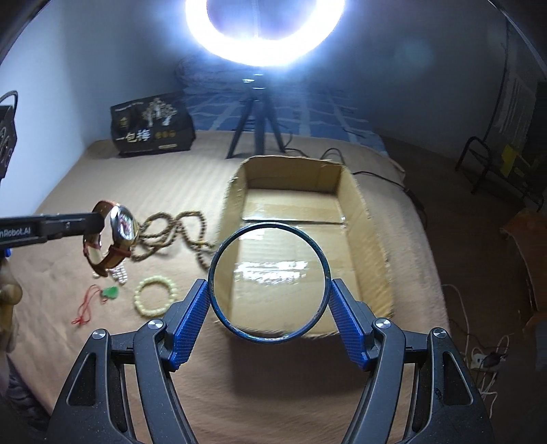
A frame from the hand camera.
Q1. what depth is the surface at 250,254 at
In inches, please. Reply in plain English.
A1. Looks like 11 inches.

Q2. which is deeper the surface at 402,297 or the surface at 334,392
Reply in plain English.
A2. The farther one is the surface at 402,297.

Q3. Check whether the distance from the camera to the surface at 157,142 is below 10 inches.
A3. No

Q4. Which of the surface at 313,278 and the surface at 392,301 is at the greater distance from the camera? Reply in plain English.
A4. The farther one is the surface at 313,278.

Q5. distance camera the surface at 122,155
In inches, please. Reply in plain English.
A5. Roughly 19 inches.

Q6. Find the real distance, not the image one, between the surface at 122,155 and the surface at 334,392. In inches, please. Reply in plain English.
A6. That's roughly 27 inches.

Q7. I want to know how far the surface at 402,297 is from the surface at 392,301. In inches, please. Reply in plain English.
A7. Somewhere around 4 inches.

